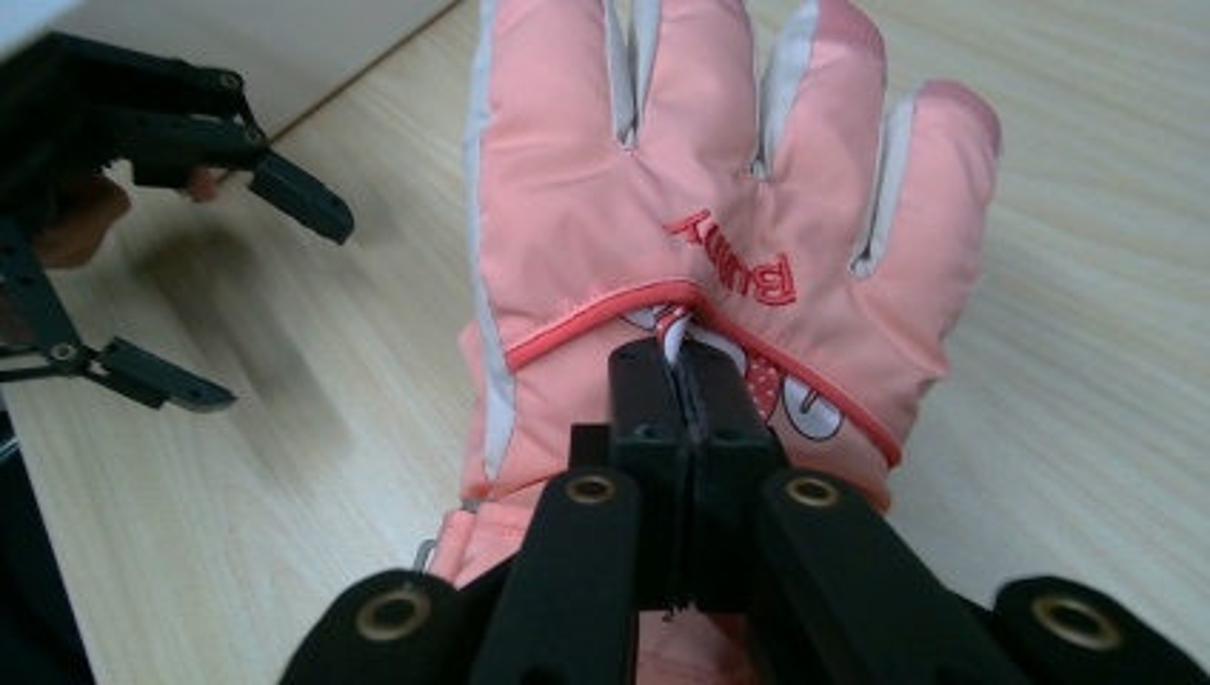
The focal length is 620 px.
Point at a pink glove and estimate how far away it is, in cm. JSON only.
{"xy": [717, 206], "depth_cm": 9.9}
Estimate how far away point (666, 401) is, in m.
0.08
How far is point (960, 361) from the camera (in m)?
0.20
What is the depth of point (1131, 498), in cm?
17.4
